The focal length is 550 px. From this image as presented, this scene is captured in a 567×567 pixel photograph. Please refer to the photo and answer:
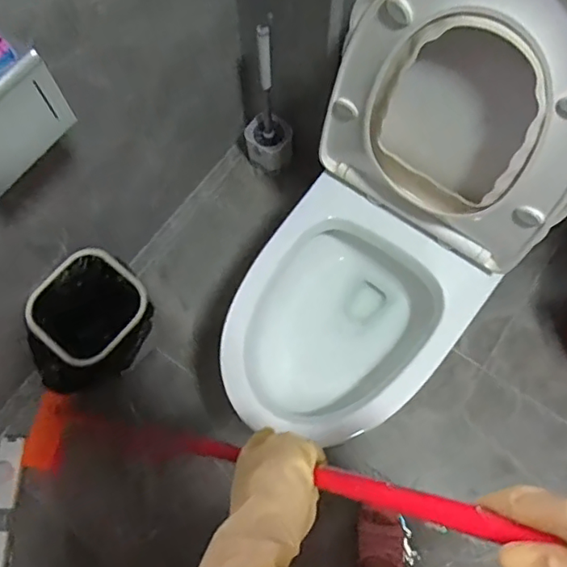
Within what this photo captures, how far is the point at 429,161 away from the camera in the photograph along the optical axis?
35.01 inches

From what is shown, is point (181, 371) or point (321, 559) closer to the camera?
point (321, 559)

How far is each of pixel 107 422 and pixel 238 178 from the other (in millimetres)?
676

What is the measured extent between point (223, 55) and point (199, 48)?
0.09 meters

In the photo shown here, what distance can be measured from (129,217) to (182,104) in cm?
27.9

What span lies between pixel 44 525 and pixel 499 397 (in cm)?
102.0

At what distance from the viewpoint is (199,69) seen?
1.16 metres

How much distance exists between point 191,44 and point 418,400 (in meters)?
0.89

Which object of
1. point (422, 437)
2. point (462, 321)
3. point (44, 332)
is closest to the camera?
point (462, 321)

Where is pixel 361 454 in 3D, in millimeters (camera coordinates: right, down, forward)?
(172, 377, 1218)

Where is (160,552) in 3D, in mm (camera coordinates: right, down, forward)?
(-261, 569, 1169)

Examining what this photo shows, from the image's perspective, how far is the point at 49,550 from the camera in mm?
1134

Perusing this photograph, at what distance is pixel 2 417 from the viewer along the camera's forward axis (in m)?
1.25

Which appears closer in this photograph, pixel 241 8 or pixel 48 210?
pixel 48 210

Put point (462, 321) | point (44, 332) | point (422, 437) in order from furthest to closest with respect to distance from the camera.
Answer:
point (422, 437) > point (44, 332) > point (462, 321)

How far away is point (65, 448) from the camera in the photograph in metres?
1.18

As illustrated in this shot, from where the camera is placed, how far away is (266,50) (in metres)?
1.07

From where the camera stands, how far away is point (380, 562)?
3.550 feet

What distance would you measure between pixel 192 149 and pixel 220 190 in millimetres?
141

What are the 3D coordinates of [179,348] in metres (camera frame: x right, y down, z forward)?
(-0.242, 0.152, 1.286)

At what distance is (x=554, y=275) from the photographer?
1367mm

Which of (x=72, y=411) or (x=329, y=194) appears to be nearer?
(x=329, y=194)

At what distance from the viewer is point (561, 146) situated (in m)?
0.82
